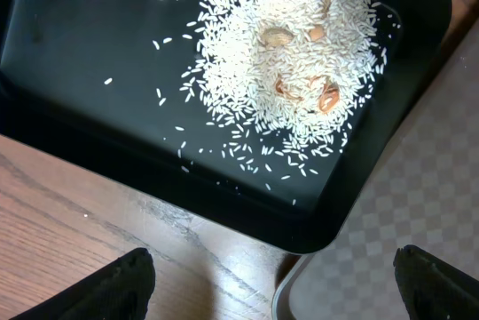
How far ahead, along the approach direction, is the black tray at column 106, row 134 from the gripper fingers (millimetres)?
125 millimetres
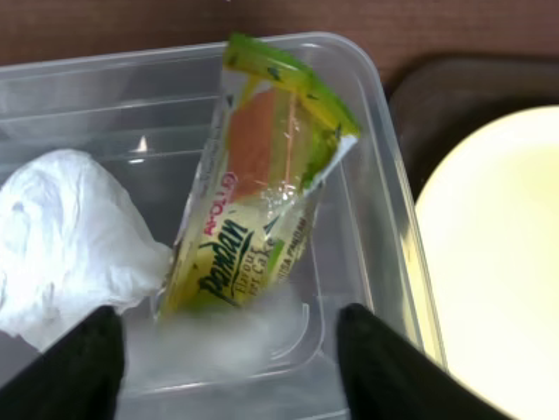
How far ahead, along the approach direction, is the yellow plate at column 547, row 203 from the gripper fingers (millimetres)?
139 millimetres
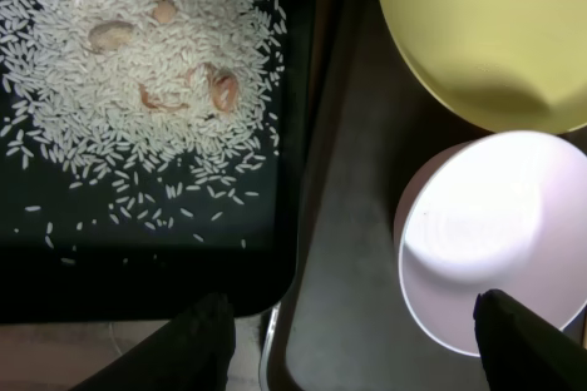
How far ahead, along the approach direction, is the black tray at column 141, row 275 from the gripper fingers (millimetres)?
91 millimetres
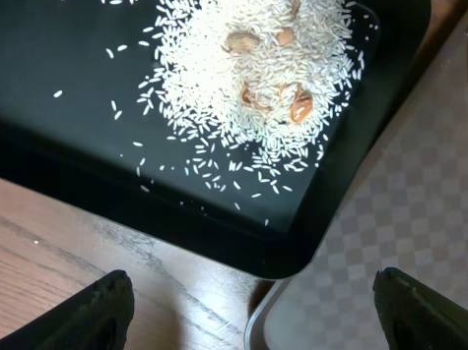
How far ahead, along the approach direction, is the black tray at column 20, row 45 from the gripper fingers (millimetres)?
141 millimetres
